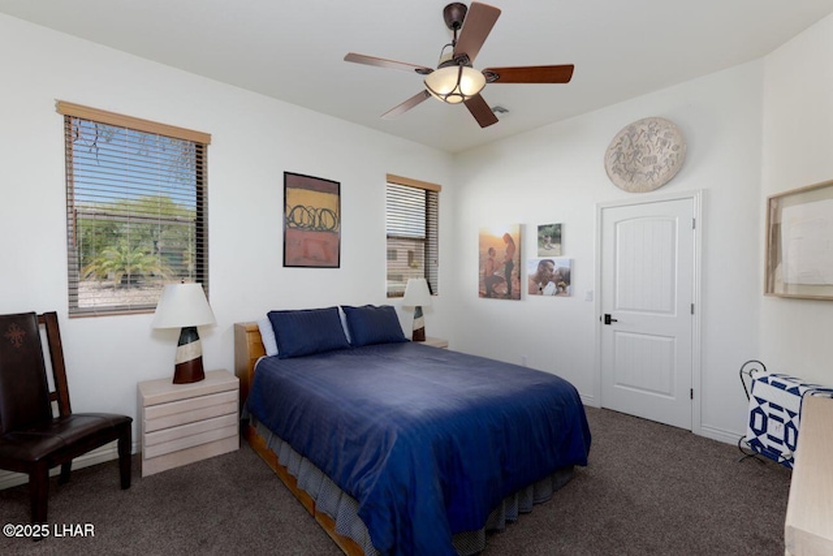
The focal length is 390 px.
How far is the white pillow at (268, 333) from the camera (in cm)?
320.7
